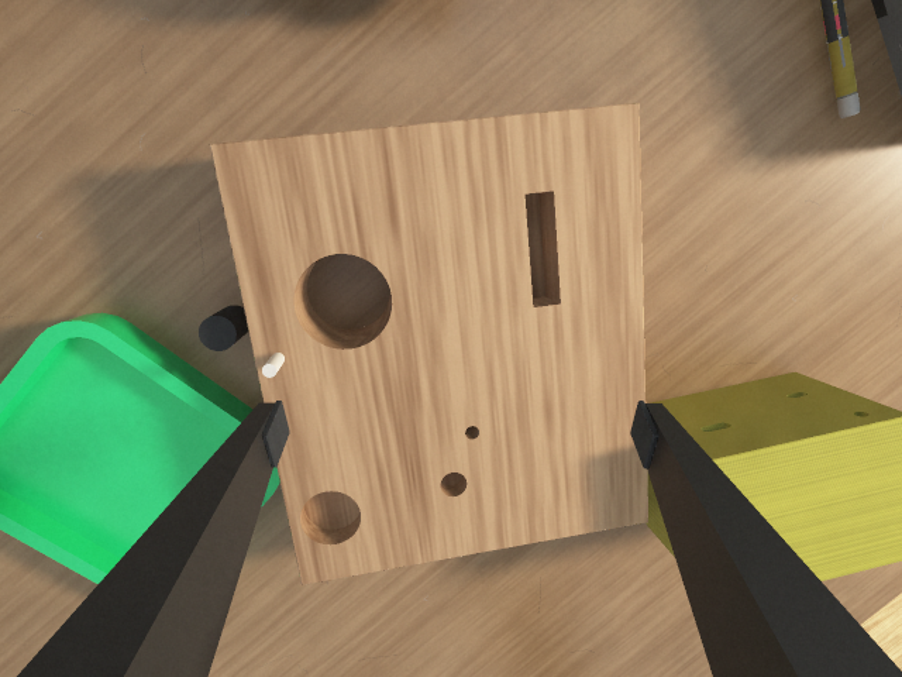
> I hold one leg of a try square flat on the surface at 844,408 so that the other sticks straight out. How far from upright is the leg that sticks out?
~90 deg
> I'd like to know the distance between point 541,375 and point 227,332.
~142 millimetres
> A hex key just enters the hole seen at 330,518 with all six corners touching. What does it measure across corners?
~28 millimetres
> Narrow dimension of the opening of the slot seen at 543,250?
~13 millimetres
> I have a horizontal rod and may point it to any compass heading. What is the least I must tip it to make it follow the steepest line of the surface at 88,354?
~0 deg
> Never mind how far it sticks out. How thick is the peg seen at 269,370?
~6 millimetres
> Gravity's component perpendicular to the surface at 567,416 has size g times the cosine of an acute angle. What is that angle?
~0 deg
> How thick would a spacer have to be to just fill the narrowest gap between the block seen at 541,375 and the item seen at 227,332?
~8 millimetres
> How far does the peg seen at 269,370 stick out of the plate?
~18 millimetres
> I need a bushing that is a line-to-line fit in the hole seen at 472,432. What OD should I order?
~7 millimetres
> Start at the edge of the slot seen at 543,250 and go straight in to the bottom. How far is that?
~22 millimetres
